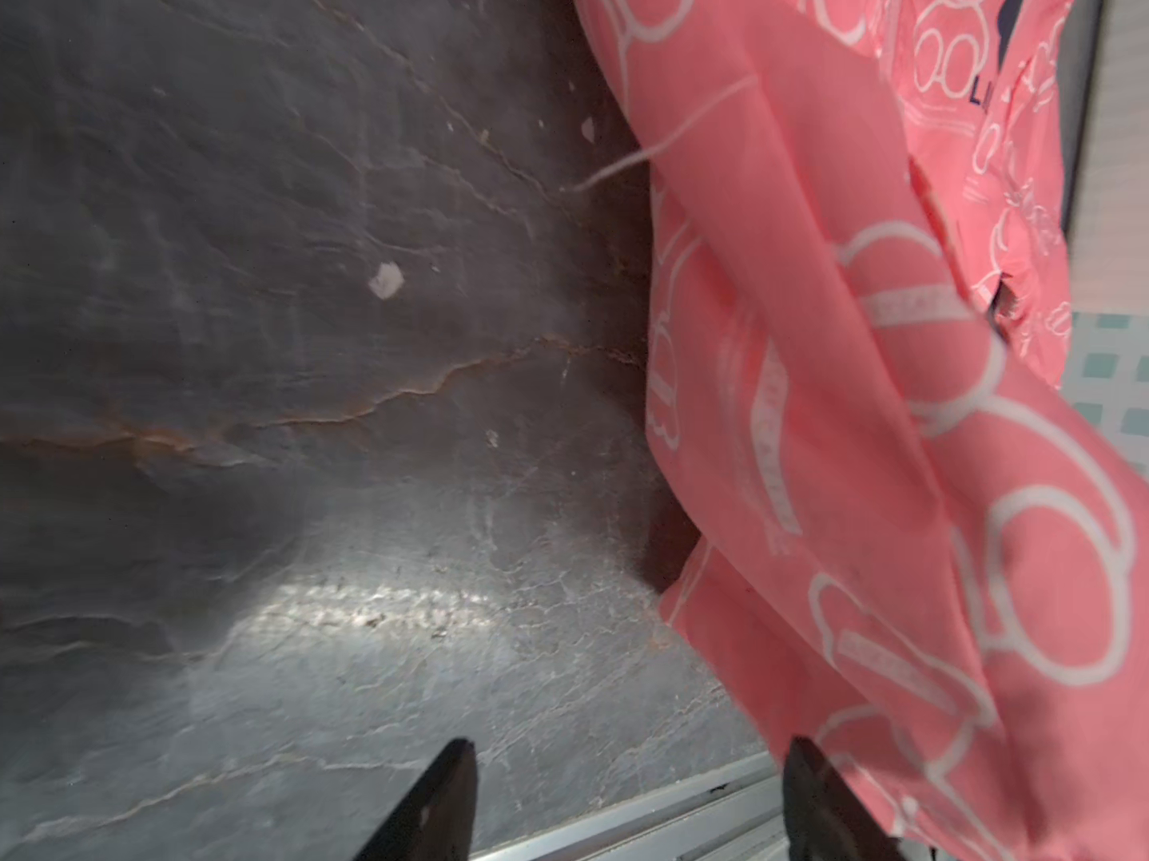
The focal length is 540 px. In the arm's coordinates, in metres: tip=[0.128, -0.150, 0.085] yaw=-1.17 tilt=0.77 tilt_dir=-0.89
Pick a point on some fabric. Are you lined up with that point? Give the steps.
Fabric: at (887, 432)
Going straight down, the gripper lands at: (434, 603)
Error right in the image ≈ 0.044 m
Error up in the image ≈ 0.054 m
Image right, in the arm's axes = (cos(yaw), sin(yaw)) = (cos(-1.17), sin(-1.17)) = (0.390, -0.921)
Image up, in the arm's axes = (-sin(yaw), cos(yaw)) = (0.921, 0.390)
Move = error right × image right + error up × image up = 0.044 × (0.390, -0.921) + 0.054 × (0.921, 0.390) = (0.067, -0.019) m
Target = tip + move = (0.128, -0.150) + (0.067, -0.019) = (0.195, -0.169) m
Distance to move = √(0.067² + (-0.019)²) = 0.070 m
Lined up (within 0.02 m)? 0.070 ≥ 0.02, so no
